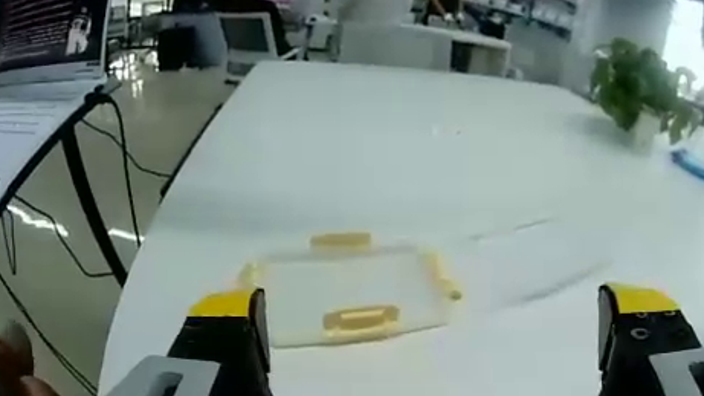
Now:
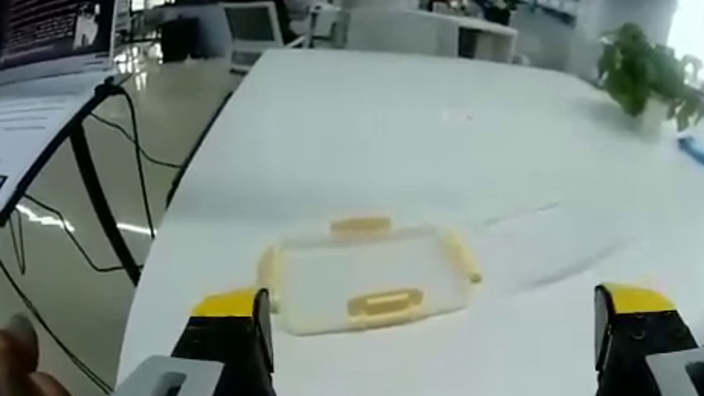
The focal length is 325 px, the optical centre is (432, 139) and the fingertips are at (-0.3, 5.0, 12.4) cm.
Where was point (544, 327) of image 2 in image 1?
[527, 345]
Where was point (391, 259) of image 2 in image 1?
[370, 274]
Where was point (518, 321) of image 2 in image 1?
[499, 339]
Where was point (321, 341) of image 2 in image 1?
[298, 354]
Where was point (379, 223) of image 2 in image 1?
[360, 239]
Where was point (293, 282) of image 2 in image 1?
[273, 295]
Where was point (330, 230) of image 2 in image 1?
[311, 244]
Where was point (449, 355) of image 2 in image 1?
[425, 372]
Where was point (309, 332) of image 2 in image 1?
[285, 345]
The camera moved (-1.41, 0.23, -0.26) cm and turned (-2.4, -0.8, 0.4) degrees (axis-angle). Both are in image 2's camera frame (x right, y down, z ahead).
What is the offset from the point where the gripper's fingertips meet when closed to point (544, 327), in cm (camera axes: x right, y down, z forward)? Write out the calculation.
In image 1: (527, 345)
Lens distortion: too large to triangulate
Depth ≈ 24.8 cm
Right of the camera ≈ 10.2 cm
Down from the camera ≈ 17.2 cm
Offset = (right, down, depth) − fingertips = (10.2, 17.2, 24.8) − (-0.3, 5.0, 12.4) = (10.5, 12.2, 12.4) cm
Would the fingertips close on that exact spot? no
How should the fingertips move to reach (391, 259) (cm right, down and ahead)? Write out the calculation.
In image 1: (370, 274)
Lens distortion: too large to triangulate
Depth ≈ 30.5 cm
Right of the camera ≈ -4.1 cm
Down from the camera ≈ 11.9 cm
Offset = (right, down, depth) − fingertips = (-4.1, 11.9, 30.5) − (-0.3, 5.0, 12.4) = (-3.8, 6.9, 18.1) cm
Would the fingertips close on that exact spot? no
